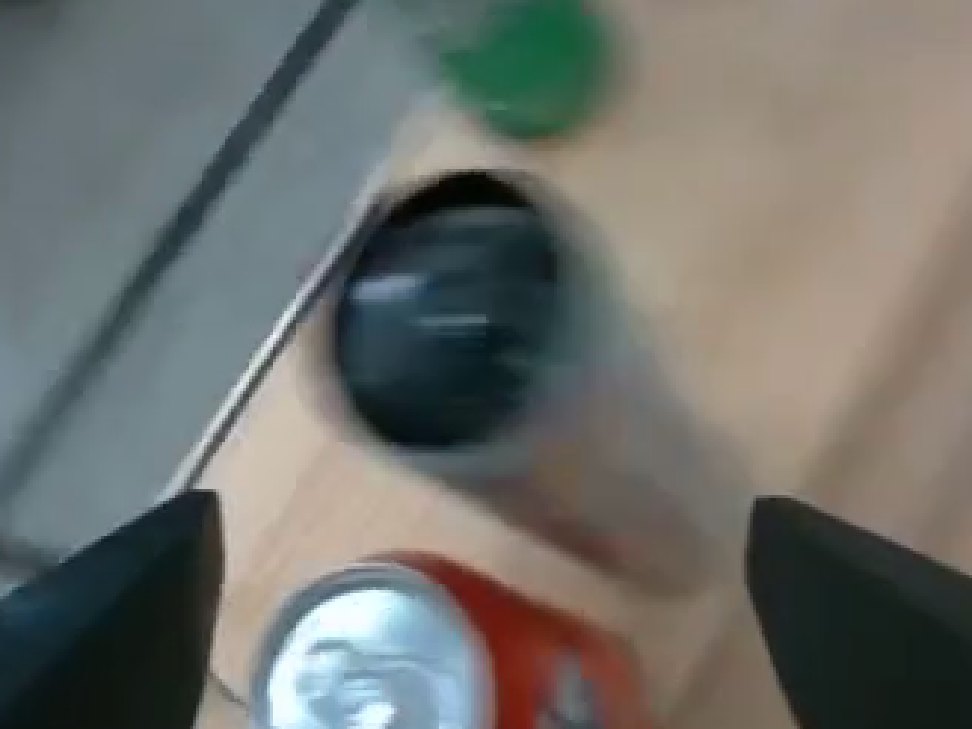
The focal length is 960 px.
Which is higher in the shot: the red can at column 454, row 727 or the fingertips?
The fingertips
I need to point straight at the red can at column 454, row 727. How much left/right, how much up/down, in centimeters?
Left 0.0 cm; down 6.8 cm
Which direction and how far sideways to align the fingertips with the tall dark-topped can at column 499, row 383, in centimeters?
Right 0.6 cm
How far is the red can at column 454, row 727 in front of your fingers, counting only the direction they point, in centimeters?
4.7 cm
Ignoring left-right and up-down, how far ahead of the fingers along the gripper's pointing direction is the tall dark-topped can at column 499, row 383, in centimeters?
5.5 cm
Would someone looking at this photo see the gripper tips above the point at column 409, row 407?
No
